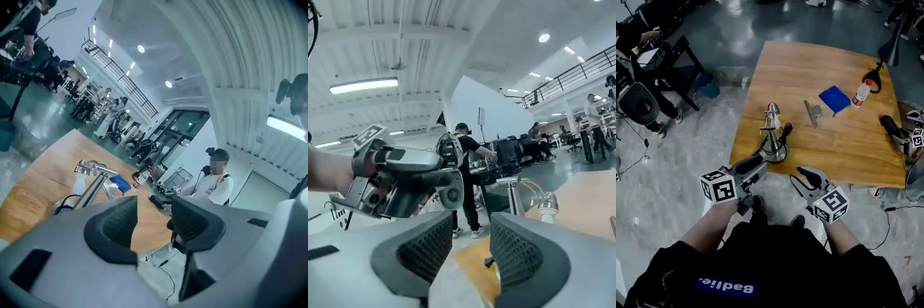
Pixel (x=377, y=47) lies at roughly 5 feet from the camera.
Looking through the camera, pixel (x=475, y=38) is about 5 feet away.
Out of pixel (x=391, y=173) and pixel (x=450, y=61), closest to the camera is pixel (x=391, y=173).
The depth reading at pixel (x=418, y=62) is 7 feet.
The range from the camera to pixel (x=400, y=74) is 7 feet.
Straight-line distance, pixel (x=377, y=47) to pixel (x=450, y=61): 4 feet.
